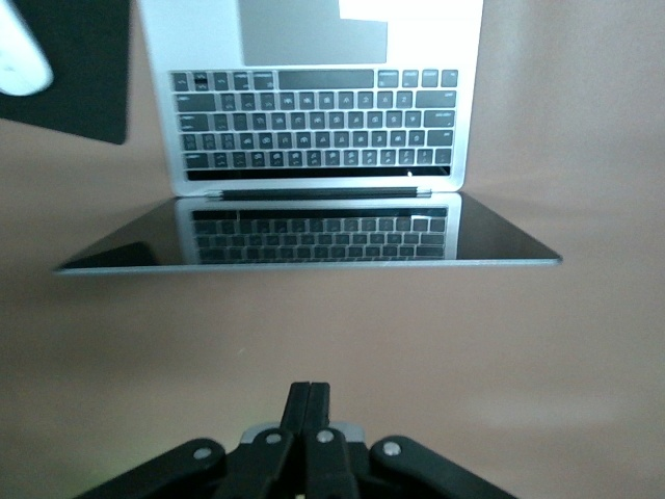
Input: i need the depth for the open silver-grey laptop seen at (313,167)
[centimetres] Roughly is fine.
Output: 41
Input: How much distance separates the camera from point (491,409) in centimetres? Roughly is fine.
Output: 55
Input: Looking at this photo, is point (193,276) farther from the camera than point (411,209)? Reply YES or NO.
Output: YES
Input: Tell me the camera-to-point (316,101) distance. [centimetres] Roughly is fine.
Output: 39
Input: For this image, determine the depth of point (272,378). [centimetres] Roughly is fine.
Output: 52
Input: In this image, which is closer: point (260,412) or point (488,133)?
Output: point (488,133)
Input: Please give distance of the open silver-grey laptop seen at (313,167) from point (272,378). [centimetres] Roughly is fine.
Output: 28
